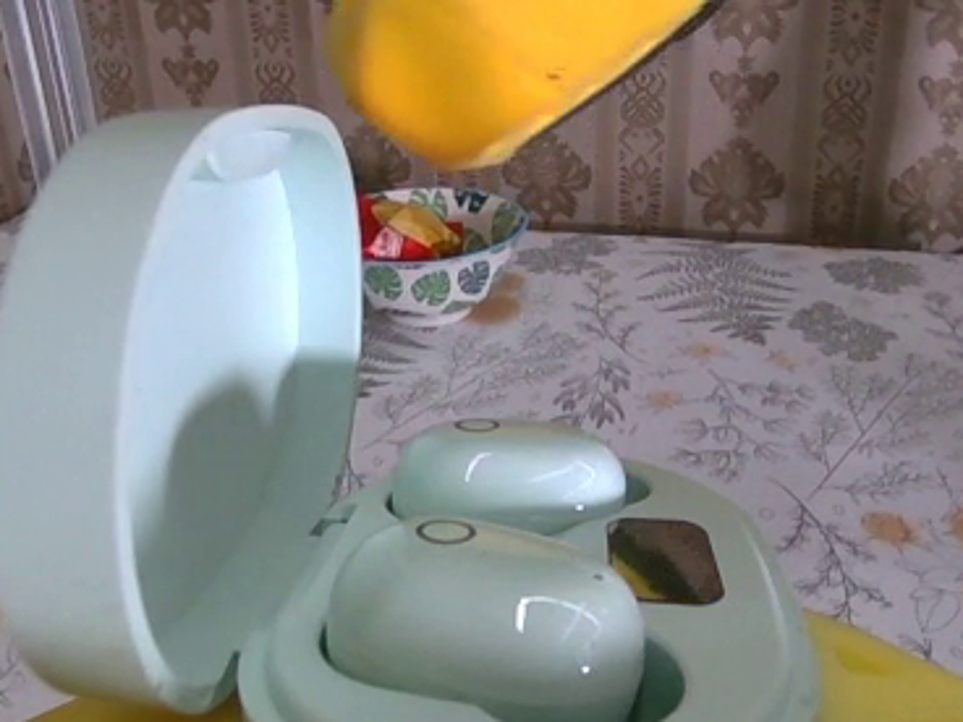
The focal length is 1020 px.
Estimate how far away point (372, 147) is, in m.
0.793
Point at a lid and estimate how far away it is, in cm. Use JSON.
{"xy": [176, 336], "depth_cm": 7.5}
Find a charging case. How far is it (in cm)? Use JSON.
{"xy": [171, 393], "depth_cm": 7.4}
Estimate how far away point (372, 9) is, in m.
0.128
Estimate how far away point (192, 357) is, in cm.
7.8
